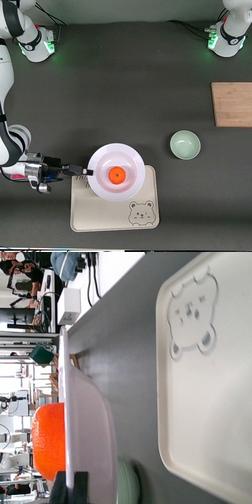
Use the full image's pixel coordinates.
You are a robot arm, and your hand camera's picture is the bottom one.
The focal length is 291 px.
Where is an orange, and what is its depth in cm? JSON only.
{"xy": [49, 441], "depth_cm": 21.4}
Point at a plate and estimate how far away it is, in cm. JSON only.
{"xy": [88, 427], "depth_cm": 17.7}
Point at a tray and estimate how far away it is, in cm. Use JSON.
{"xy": [247, 398], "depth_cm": 27.5}
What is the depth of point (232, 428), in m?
0.29
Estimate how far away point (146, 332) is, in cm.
50.2
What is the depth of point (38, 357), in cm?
112.1
